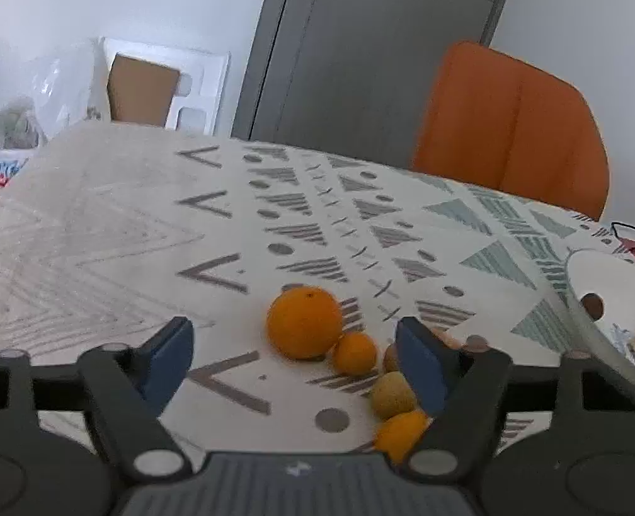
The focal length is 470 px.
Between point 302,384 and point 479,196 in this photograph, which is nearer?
point 302,384

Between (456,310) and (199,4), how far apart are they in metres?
1.47

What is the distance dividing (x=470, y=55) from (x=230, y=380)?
2.380 ft

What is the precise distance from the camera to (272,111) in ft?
5.50

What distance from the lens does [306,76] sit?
1.62 metres

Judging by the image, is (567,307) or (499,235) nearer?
(567,307)

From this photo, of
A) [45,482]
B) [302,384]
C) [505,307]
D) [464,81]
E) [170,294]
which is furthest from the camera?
[464,81]

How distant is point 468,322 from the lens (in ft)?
1.08

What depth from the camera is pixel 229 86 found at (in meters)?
1.59

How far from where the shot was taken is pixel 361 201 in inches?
17.29

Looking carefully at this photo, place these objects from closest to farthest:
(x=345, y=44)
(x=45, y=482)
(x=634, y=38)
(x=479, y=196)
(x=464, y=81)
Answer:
(x=45, y=482) → (x=479, y=196) → (x=464, y=81) → (x=634, y=38) → (x=345, y=44)

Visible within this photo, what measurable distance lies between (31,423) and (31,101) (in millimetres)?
1632

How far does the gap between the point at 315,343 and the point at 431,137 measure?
0.54 meters

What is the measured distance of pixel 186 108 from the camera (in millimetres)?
1574

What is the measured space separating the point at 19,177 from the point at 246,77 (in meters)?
1.39

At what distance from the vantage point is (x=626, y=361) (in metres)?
0.28

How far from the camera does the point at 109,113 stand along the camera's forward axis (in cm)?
141.3

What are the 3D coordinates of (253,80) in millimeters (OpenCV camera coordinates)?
(-228, -633, 1590)

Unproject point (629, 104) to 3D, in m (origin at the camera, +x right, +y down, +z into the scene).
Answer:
(0.858, -0.393, 1.023)

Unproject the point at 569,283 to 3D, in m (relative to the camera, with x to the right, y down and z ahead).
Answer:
(0.210, 0.025, 0.352)

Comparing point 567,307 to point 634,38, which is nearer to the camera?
point 567,307

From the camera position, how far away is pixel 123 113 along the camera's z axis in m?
1.50

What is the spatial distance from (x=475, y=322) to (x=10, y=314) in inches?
12.00
